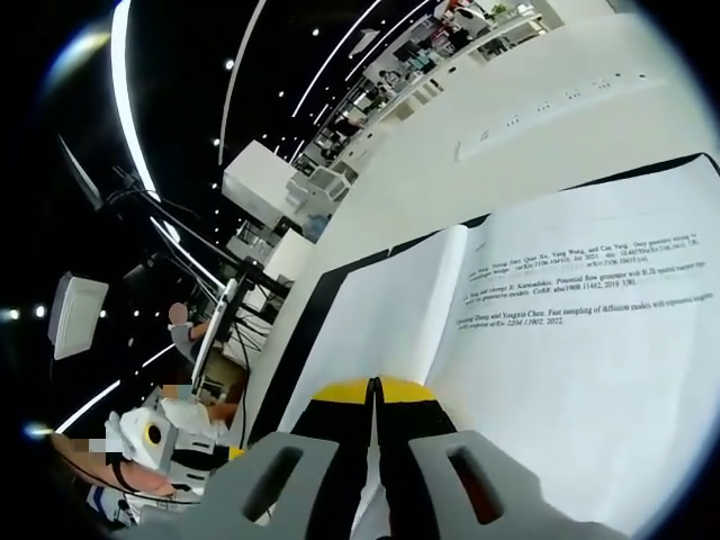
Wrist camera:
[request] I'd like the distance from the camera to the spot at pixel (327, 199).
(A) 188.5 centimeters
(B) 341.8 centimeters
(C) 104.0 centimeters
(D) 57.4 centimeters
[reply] B
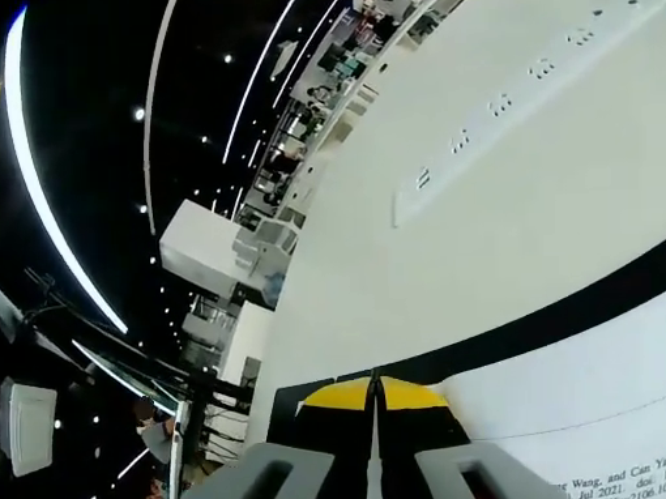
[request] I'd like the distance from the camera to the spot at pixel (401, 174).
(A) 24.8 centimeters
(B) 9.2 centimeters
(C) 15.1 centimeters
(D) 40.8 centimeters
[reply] A
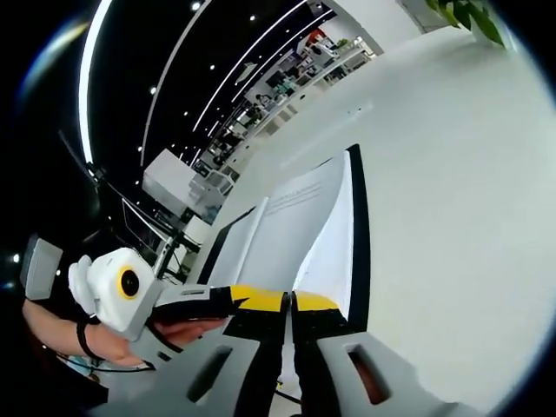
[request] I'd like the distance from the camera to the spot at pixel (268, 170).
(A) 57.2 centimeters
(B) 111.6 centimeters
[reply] A
